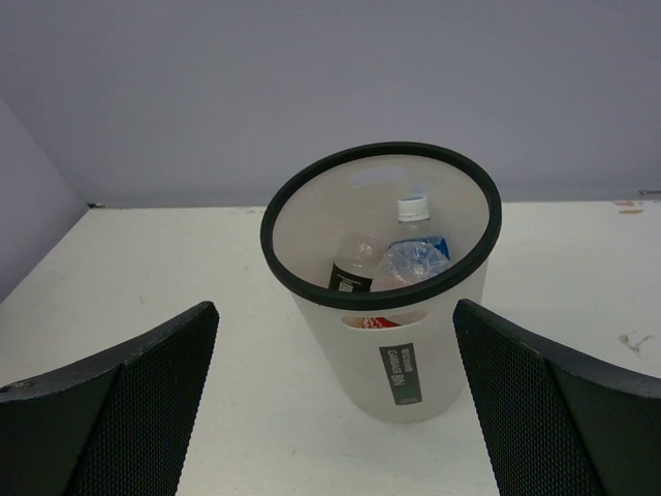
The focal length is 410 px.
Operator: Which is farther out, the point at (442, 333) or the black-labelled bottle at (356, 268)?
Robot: black-labelled bottle at (356, 268)
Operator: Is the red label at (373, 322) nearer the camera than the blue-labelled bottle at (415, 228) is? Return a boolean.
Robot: true
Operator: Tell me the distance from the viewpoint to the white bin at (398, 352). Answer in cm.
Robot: 32.3
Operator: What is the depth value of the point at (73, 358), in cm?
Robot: 61.1
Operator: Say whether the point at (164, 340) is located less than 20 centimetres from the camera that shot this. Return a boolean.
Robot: true
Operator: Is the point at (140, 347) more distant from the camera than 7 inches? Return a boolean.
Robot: false
